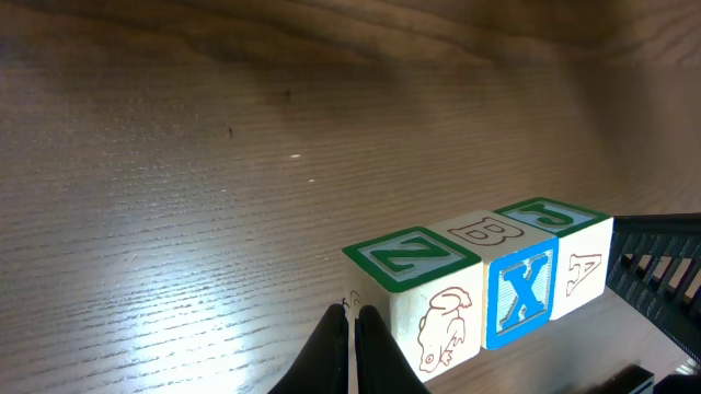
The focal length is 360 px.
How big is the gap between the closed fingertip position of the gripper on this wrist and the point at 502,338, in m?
0.04

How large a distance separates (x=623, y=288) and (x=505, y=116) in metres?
0.18

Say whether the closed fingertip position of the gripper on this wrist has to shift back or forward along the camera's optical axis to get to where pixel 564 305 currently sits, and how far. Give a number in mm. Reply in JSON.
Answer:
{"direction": "forward", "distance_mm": 19}

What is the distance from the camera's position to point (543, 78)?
0.29 meters

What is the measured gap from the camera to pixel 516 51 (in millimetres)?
273

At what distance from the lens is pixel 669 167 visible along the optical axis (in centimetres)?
42.0

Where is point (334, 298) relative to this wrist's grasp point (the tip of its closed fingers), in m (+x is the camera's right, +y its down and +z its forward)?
(-0.011, 0.033, 0.140)

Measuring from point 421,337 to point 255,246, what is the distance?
13.7 cm

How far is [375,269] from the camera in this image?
9.4 centimetres

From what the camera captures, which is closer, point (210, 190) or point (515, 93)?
point (210, 190)

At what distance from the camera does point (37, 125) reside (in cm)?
15.1

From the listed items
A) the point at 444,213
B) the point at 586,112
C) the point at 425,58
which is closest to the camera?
the point at 425,58

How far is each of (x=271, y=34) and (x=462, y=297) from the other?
0.543 feet

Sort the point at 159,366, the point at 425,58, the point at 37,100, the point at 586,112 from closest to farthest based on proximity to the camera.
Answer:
the point at 37,100, the point at 159,366, the point at 425,58, the point at 586,112

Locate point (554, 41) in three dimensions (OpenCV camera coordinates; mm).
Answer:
(166, -130, 291)

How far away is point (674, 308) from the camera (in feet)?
0.38

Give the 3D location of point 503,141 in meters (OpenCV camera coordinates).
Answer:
(0.120, -0.045, 0.283)

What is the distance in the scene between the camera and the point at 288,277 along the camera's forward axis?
0.22 m

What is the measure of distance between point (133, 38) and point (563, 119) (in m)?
0.33

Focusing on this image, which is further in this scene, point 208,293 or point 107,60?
point 208,293

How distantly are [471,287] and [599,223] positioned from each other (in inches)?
2.19

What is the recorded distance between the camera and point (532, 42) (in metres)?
0.28

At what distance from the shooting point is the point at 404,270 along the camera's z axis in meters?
0.09

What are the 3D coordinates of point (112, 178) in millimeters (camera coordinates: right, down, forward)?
(-114, -9, 167)

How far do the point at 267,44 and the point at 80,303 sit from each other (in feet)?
0.52

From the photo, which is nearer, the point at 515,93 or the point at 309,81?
the point at 309,81

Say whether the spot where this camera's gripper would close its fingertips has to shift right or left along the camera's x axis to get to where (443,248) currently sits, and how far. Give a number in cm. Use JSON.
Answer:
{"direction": "right", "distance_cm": 2.7}
